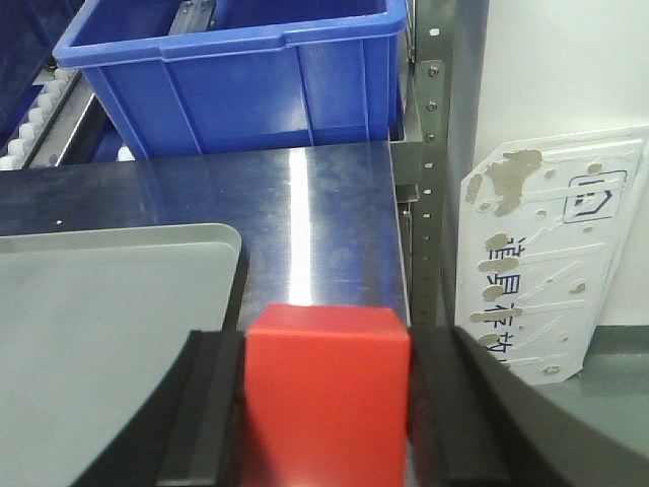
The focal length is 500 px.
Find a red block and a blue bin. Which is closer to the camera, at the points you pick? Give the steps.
Red block: at (326, 383), depth ~ 10.0 cm
Blue bin: at (287, 73), depth ~ 50.9 cm
Compare the depths: 10.0 < 50.9
Closer to the camera: red block
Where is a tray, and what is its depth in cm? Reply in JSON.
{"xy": [102, 304], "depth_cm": 42.5}
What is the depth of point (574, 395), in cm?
118.3
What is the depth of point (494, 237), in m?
0.917
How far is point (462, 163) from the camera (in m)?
0.847
